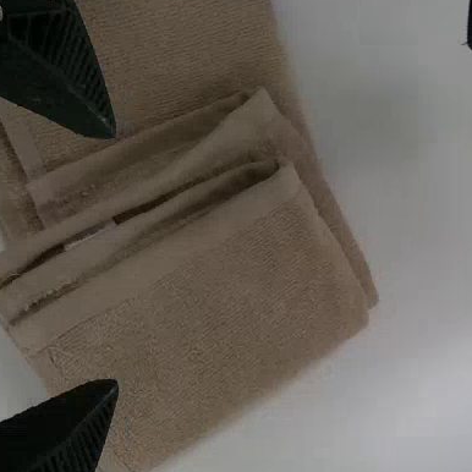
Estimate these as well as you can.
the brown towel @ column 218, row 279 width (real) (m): 0.181
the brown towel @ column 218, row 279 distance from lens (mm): 260
